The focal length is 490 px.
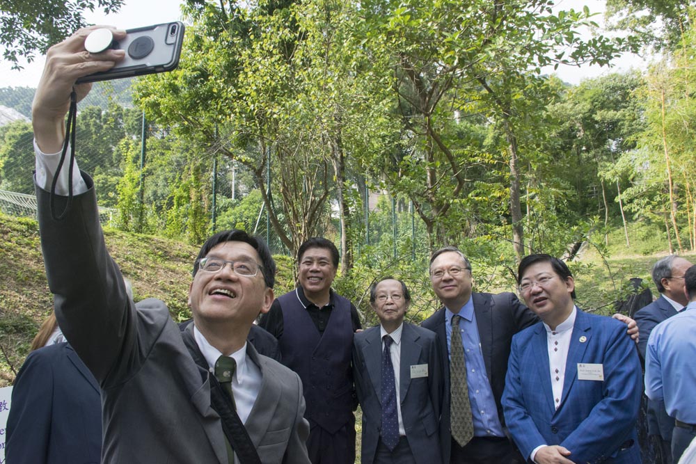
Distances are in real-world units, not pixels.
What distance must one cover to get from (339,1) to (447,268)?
5.30 m

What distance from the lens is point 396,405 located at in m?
3.01

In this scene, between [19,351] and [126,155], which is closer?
[19,351]

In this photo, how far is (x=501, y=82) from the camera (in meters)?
6.00

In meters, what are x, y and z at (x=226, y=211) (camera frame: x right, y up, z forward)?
(-3.10, 0.52, 12.41)

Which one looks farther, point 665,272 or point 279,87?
point 279,87

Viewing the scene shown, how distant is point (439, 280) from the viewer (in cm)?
315

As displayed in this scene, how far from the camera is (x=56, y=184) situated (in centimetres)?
102

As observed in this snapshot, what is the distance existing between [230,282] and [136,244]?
7.71 metres

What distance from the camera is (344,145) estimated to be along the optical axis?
7281 mm

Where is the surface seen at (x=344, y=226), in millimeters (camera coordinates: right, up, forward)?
(-49, 88, 7680)

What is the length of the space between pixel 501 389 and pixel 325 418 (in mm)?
1089

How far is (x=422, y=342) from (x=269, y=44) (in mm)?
5482

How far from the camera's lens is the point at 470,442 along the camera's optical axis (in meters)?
2.91

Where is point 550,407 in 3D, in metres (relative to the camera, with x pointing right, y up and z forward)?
(1.08, -0.94, 2.59)

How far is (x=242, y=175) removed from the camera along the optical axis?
19.4 m

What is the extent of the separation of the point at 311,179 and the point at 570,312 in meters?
6.31

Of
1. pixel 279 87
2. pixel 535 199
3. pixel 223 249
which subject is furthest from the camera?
pixel 279 87

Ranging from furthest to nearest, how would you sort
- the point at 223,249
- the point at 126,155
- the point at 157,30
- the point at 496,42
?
the point at 126,155
the point at 496,42
the point at 223,249
the point at 157,30

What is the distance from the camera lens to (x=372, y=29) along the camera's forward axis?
536 centimetres

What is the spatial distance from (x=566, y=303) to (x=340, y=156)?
17.6 feet

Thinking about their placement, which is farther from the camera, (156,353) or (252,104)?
(252,104)

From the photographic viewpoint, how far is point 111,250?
7844 mm
